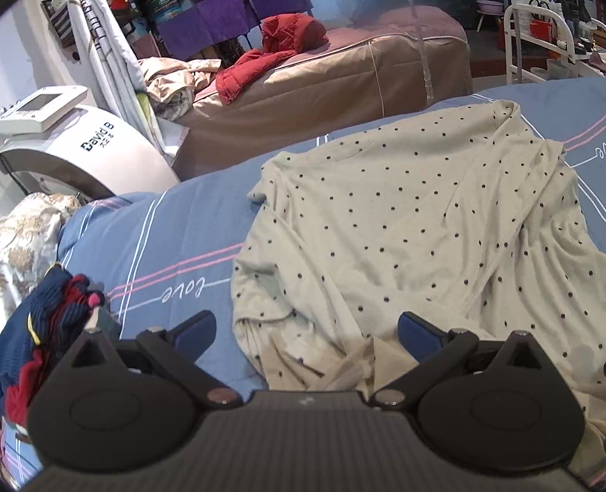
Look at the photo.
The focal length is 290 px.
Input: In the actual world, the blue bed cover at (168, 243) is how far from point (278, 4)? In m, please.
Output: 1.754 m
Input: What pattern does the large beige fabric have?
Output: It has small dark polka dots scattered across it.
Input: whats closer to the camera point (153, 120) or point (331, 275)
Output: point (331, 275)
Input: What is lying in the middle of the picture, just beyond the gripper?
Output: It is a piece of clothing or cloth spread out on the bed.
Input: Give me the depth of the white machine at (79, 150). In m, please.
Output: 0.599 m
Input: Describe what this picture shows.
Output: A black gripper is held over a bed with a blue cover and a beige dotted cloth on it, with a white machine to the left and another bed with a red garment on it in the background.
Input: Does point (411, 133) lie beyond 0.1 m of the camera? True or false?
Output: true
